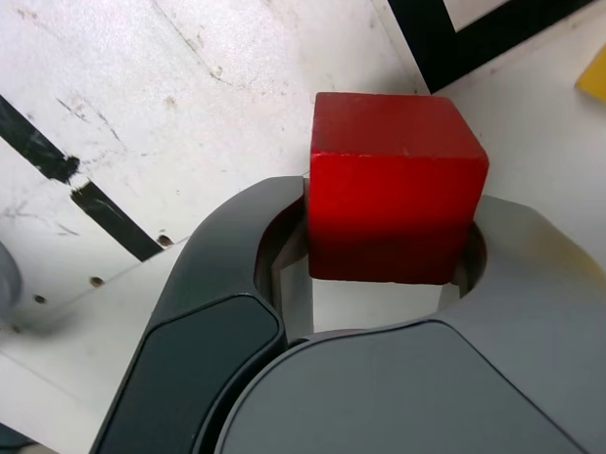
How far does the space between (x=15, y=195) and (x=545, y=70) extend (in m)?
0.273

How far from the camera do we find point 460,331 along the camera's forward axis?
0.205 feet

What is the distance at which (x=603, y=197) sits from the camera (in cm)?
18.6

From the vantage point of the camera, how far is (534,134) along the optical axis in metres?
0.171

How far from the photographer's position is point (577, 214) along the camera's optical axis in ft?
0.631

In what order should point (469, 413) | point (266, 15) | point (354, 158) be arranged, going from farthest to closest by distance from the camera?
point (266, 15) → point (354, 158) → point (469, 413)

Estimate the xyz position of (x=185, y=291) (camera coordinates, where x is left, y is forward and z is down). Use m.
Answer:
(0.024, 0.078, 0.013)

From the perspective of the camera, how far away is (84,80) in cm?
17.4

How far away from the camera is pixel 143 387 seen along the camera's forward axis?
6.1cm

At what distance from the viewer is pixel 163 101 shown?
0.177 metres

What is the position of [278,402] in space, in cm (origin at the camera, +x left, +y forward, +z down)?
(0.4, 5.5, 2.5)

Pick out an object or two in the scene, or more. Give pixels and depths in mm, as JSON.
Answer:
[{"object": "red cube", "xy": [395, 180], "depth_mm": 86}, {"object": "yellow cube", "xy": [599, 72], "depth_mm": 154}]

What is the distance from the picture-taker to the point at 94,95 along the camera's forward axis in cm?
17.8

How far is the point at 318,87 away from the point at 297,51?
0.057 feet

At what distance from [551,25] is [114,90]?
0.186m

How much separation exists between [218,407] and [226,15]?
15.0cm

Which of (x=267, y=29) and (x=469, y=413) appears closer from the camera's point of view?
(x=469, y=413)

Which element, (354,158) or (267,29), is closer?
(354,158)
